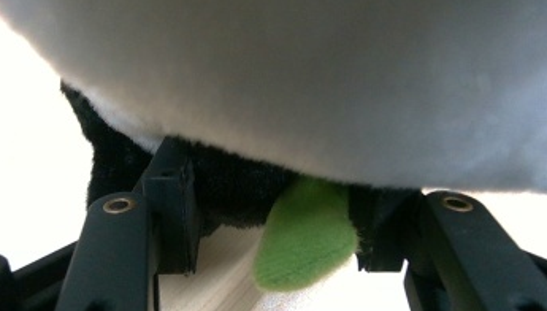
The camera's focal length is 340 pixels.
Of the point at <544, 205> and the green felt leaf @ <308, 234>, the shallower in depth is the green felt leaf @ <308, 234>.
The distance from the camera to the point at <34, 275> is 63mm.
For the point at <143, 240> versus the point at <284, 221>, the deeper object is the point at <284, 221>.
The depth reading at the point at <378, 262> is 87mm.
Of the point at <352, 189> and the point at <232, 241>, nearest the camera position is the point at <352, 189>.
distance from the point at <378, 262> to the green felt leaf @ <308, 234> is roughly 20mm
